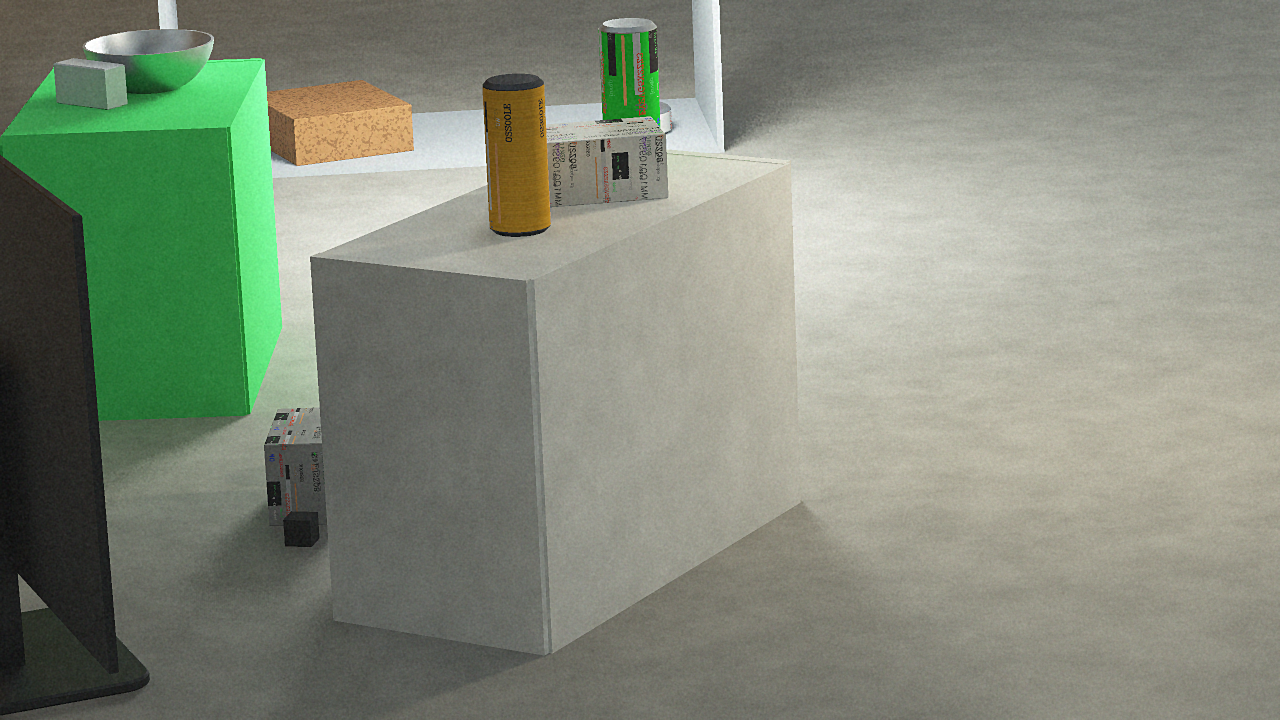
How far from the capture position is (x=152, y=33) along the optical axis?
4247 mm

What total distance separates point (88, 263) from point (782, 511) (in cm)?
81.0

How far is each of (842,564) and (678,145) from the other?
1.687m

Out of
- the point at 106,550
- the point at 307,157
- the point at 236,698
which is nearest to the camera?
the point at 106,550

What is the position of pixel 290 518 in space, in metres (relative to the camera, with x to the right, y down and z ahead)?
(-0.323, 0.147, 3.653)

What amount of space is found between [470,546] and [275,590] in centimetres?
26.1

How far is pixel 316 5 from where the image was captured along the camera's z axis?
6.267 m

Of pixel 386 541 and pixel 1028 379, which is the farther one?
pixel 1028 379

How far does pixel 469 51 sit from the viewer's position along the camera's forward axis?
5861mm

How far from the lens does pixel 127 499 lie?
3.815 meters

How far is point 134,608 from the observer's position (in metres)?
3.506

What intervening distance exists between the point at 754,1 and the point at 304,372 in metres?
2.084

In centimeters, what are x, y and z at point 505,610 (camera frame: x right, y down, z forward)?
(-11.4, 21.3, 335.6)

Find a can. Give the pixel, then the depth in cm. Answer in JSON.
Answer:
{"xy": [629, 69], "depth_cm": 359.5}

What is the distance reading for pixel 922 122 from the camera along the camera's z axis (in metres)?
5.276

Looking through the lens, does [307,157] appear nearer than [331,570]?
No

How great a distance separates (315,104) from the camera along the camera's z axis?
5201 mm

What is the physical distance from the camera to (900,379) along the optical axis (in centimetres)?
410.5

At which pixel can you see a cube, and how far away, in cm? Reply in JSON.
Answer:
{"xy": [301, 529], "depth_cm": 364.9}
